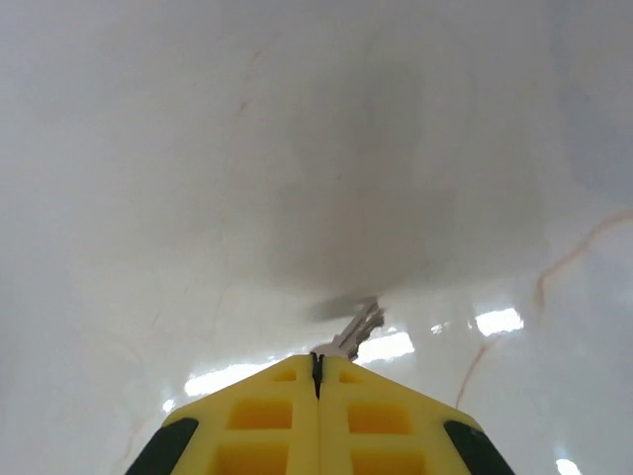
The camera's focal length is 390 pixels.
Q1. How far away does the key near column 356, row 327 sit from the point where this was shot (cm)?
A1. Roughly 11.6 cm.

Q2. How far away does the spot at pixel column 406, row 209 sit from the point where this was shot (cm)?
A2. Roughly 10.4 cm.

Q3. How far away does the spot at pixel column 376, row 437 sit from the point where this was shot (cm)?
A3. Roughly 5.9 cm.

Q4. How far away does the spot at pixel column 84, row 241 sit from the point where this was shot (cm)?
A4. Roughly 11.8 cm.

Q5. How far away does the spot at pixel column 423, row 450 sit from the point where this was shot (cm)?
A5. Roughly 5.7 cm.

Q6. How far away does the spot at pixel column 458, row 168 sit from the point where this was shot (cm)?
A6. Roughly 9.9 cm.

